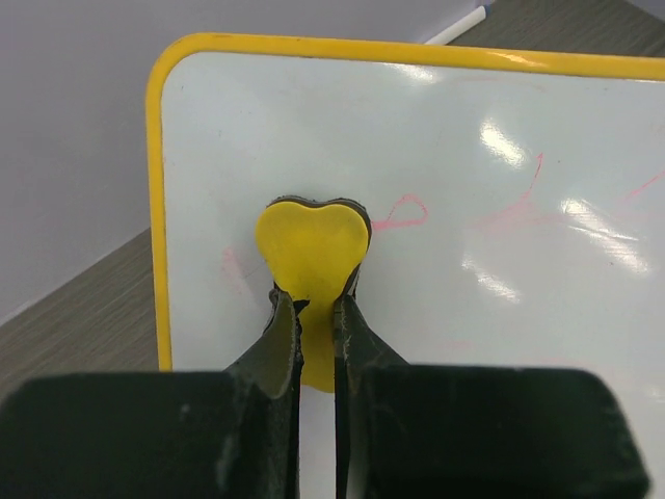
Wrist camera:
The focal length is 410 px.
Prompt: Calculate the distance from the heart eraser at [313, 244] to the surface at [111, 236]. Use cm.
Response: 26.8 centimeters

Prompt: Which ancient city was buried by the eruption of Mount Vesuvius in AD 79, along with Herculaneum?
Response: Pompeii was buried by the eruption.

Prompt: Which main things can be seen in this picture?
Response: Whiteboard, yellow eraser, black gripper, white stick-like object

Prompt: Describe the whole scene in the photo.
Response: A dark two-fingered gripper is at a yellow, roughly heart-shaped eraser on a whiteboard with a yellow frame. The board has faint pink marks and bright reflections on it. Behind it are a plain greyish area, a brownish-grey surface and a thin white stick-like object.

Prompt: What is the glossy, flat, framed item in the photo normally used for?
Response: Writing and drawing with markers

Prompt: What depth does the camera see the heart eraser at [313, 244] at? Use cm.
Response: 13.4 centimeters

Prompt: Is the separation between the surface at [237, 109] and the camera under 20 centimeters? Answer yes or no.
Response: Yes

